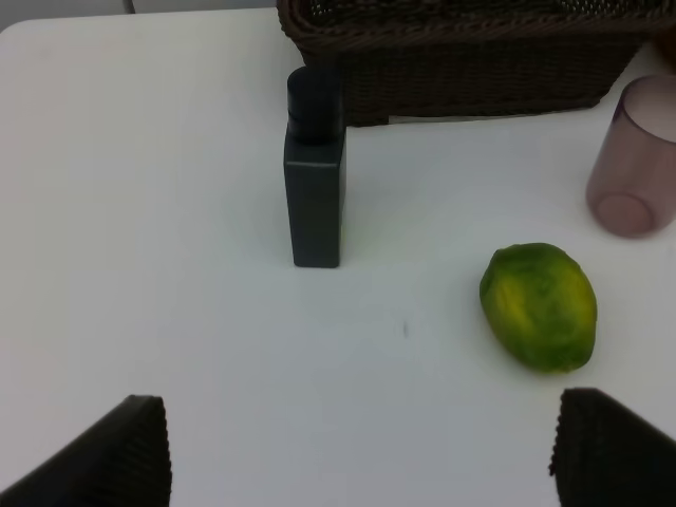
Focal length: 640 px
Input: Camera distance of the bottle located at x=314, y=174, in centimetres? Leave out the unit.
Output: 36.8
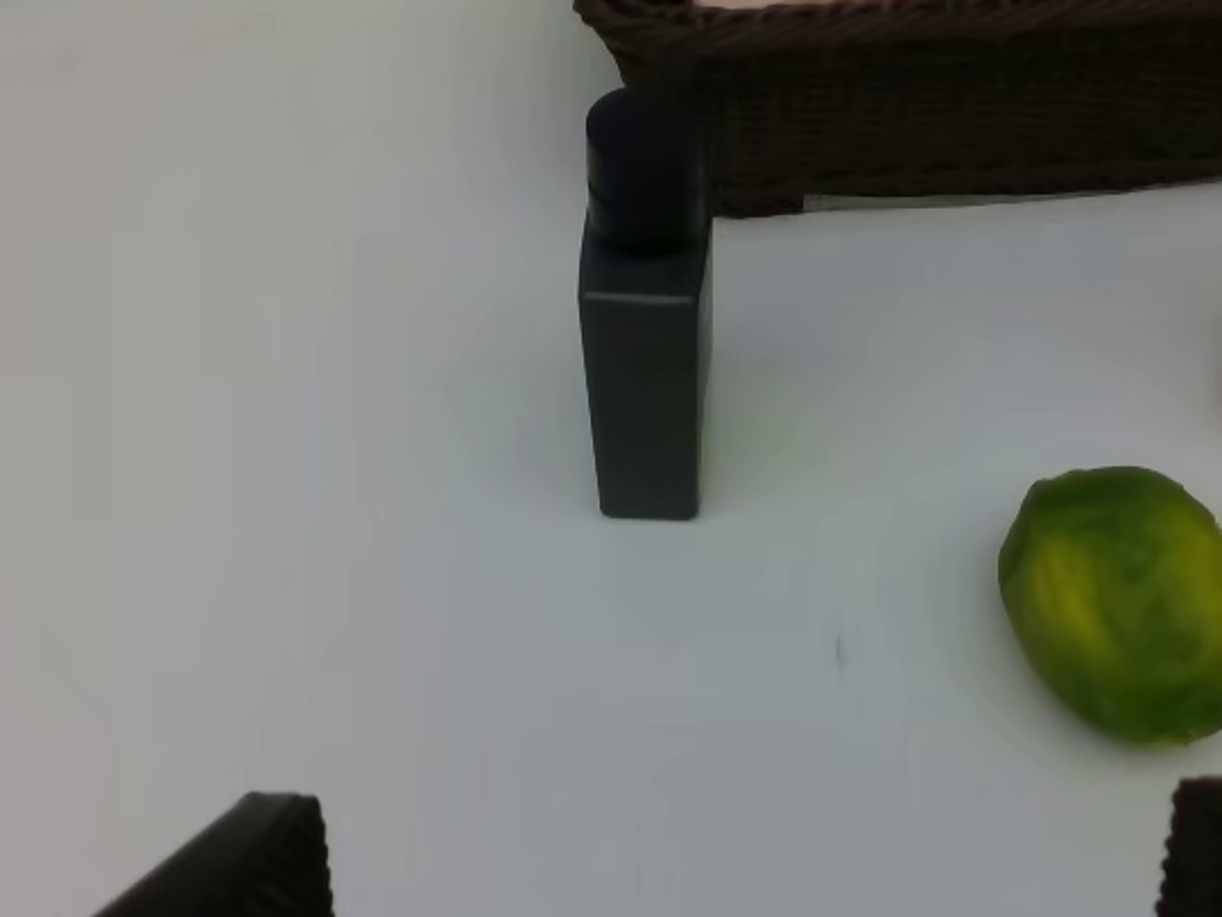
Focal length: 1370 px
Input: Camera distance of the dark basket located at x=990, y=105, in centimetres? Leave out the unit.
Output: 50.2
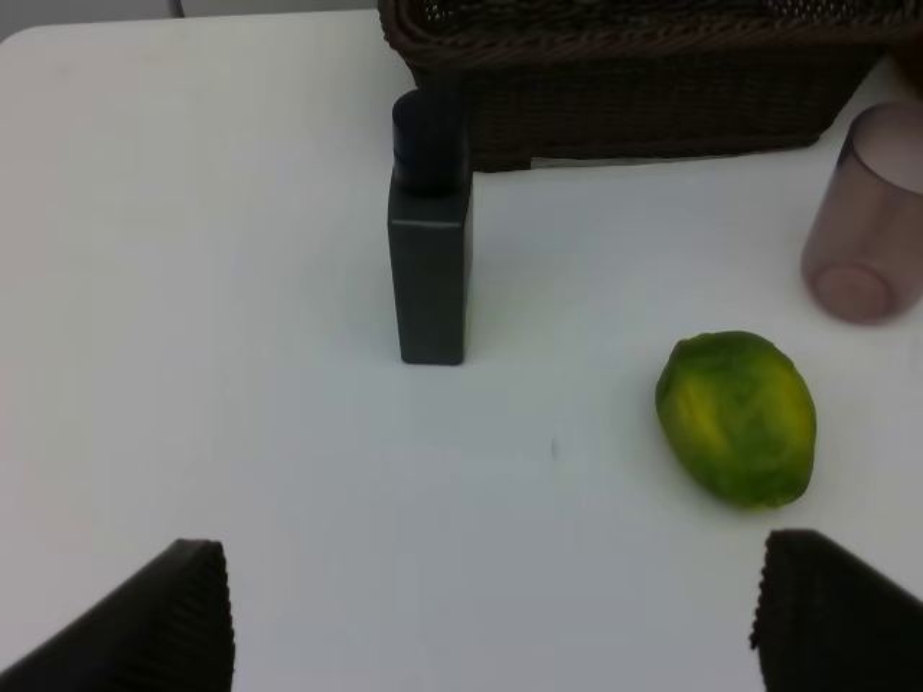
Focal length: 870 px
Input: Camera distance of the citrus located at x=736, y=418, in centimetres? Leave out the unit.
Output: 37.9
